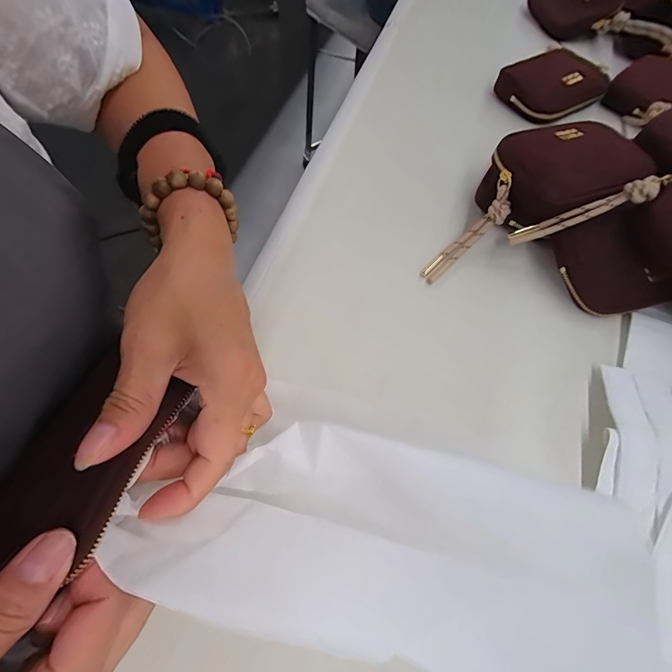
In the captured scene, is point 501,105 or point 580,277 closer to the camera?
point 580,277

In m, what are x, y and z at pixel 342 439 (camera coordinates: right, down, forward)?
(0.003, 0.053, 0.179)

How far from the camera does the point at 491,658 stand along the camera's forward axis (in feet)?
0.49

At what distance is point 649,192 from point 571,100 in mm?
199

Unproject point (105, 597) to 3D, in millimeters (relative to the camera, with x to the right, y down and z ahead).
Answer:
(-92, 104, 140)

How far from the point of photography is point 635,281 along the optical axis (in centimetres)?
26.6

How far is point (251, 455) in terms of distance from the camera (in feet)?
0.58

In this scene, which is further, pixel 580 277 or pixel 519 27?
pixel 519 27

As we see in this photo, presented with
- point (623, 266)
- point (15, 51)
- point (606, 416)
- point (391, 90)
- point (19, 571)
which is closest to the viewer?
point (19, 571)

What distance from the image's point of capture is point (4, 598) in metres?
0.12

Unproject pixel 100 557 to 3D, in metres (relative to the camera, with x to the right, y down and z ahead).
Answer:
(-0.098, 0.092, 0.146)

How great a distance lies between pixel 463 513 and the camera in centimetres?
15.6

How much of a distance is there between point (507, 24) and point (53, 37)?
607mm

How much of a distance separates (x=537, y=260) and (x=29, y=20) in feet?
1.13

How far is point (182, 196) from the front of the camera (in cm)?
19.2

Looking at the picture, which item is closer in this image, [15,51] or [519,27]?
[15,51]

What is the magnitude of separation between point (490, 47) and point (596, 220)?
0.54 m

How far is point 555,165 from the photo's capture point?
0.876ft

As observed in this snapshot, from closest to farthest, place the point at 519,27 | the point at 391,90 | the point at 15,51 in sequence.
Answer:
the point at 15,51 → the point at 519,27 → the point at 391,90

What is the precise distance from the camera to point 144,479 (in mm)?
166

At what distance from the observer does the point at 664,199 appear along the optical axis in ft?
0.81

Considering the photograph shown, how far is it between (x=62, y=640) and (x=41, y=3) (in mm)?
277

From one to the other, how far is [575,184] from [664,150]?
4.08 inches
